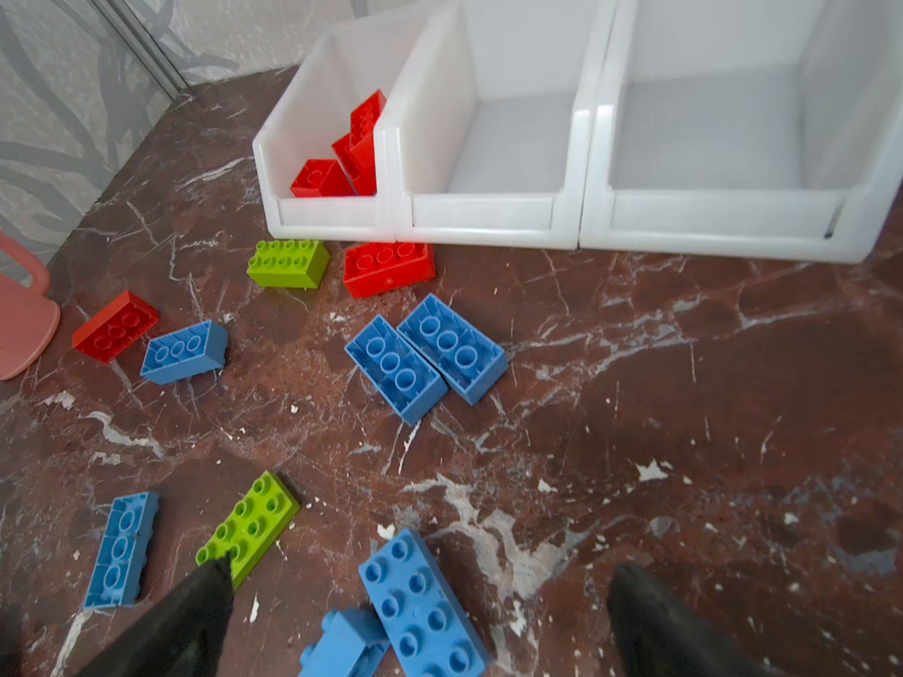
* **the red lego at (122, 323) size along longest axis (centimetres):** 7
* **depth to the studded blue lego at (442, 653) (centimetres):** 17
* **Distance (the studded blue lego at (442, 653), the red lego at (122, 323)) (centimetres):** 37
